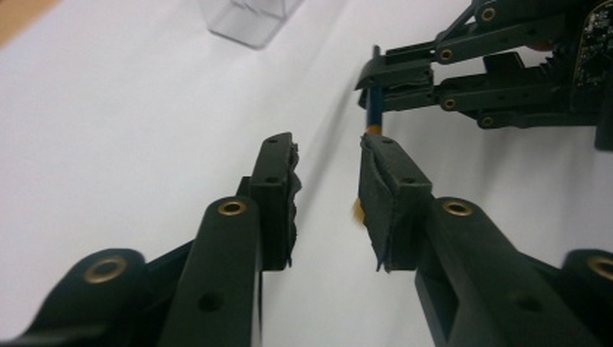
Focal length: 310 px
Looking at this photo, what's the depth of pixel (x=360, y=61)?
Approx. 26.5 centimetres
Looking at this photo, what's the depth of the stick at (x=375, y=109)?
Approx. 17.1 centimetres
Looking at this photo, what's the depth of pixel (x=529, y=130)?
Approx. 22.9 centimetres
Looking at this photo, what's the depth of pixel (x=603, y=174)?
Approx. 21.1 centimetres
